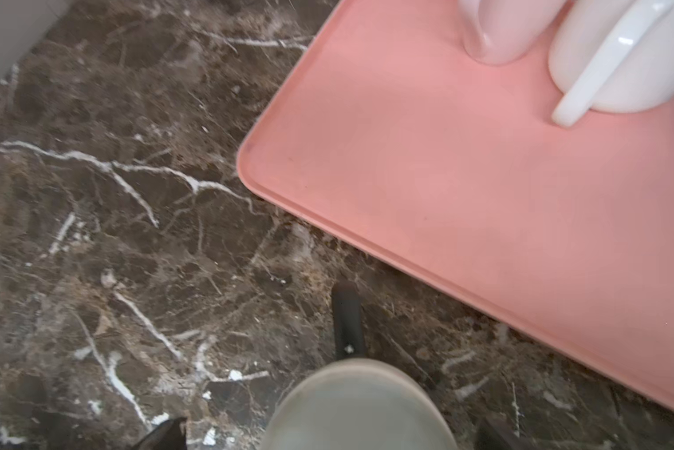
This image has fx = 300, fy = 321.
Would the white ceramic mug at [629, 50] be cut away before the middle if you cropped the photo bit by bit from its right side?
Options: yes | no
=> yes
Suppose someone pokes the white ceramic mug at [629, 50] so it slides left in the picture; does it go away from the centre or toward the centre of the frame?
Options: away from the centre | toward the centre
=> toward the centre
